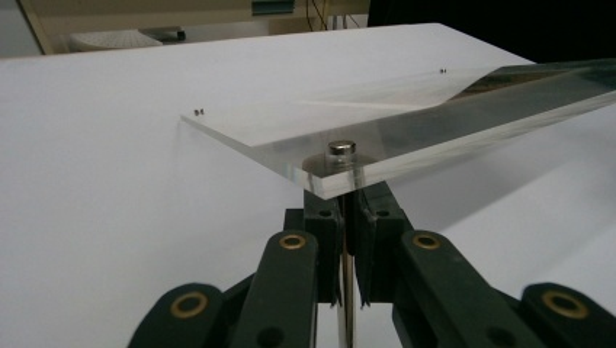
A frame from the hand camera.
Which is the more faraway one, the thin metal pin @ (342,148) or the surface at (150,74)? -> surface at (150,74)
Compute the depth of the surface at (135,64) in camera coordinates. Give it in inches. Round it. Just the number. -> 14
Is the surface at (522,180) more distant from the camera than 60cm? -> nope
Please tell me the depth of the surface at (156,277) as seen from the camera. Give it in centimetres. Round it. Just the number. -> 16
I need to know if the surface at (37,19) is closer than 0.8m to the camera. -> nope
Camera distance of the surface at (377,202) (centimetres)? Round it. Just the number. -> 8
